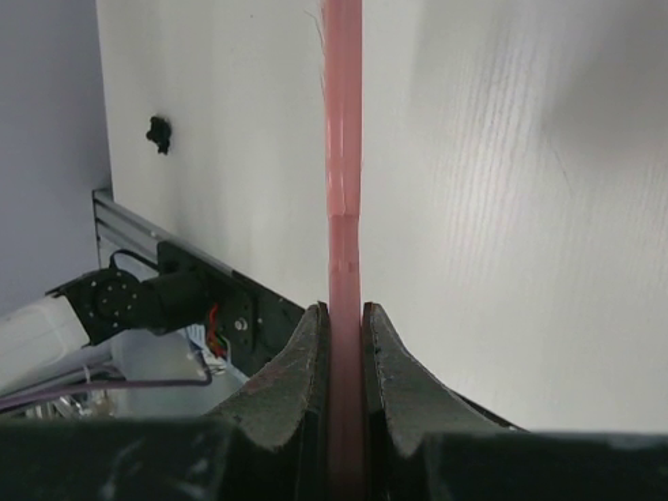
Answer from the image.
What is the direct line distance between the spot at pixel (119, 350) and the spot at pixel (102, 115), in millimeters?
375 mm
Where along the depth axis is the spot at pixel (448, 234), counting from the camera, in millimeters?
360 mm
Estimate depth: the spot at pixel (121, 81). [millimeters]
669 mm
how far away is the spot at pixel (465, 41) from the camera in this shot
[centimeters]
31.8 cm
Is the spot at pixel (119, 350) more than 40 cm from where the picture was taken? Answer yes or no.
yes
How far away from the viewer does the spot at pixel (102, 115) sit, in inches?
31.0 in
